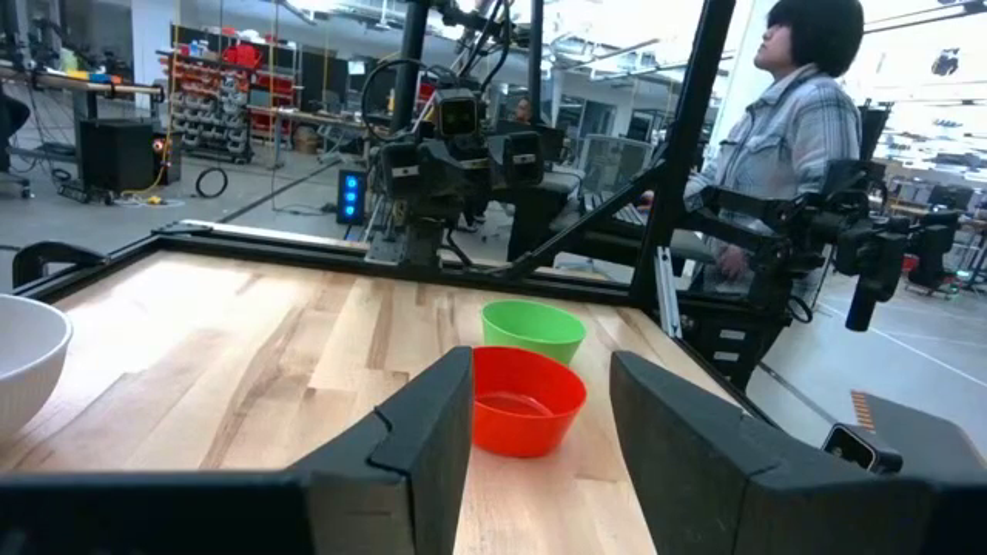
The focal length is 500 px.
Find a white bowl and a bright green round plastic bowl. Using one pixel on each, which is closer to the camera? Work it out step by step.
White bowl: pixel (36, 326), depth: about 31.6 cm
Bright green round plastic bowl: pixel (526, 324), depth: about 52.9 cm
Compare the depths: 31.6 < 52.9
Answer: white bowl
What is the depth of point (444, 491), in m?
0.077
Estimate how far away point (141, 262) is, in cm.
49.5
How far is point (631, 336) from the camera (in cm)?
57.1
